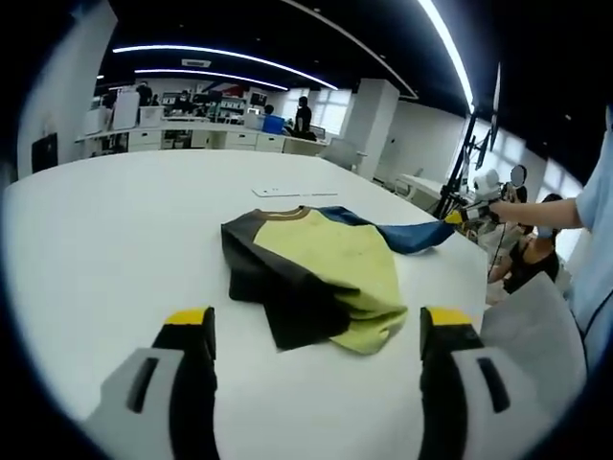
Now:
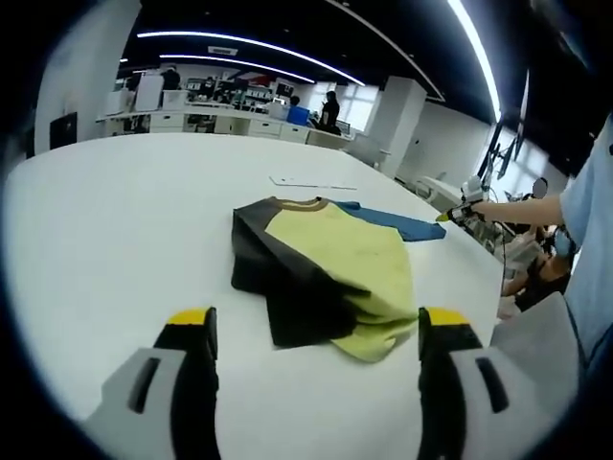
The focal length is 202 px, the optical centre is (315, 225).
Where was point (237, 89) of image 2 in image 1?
[211, 101]
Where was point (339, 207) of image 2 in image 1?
[321, 213]
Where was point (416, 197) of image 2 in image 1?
[396, 197]
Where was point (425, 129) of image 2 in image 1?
[400, 128]
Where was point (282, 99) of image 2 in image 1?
[256, 108]
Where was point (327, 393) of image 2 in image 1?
[332, 387]
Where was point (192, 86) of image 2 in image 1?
[167, 101]
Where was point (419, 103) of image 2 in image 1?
[392, 103]
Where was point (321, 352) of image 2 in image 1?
[320, 349]
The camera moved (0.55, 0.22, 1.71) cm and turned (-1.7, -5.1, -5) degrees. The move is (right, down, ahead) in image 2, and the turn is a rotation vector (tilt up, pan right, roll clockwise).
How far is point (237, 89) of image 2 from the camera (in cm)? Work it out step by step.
In image 1: (211, 101)
Lens distortion: too large to triangulate
Depth by eye ≈ 467.8 cm
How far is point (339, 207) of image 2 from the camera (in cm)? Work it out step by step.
In image 1: (321, 213)
Lens distortion: small
With the camera's turn undone = (321, 213) rotated by (1.7, 5.1, 5) degrees = (340, 208)
Disparity in x = 340 - 339 = 1 px, too small to triangulate
Depth by eye ≈ 46.5 cm
